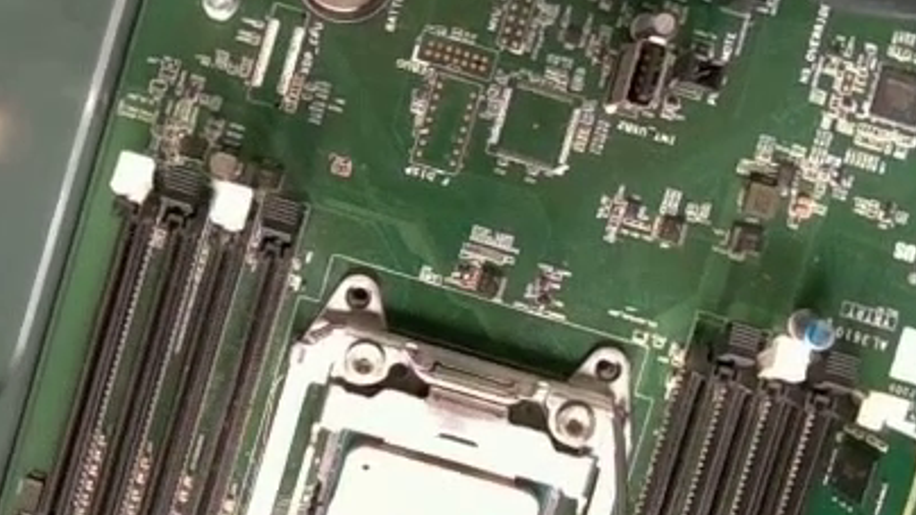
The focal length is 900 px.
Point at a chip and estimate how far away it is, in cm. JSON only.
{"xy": [903, 91], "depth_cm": 19.2}
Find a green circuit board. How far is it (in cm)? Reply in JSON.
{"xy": [536, 216], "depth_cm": 19.3}
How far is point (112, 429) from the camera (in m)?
0.191
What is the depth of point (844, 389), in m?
0.176
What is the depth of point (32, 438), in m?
0.195
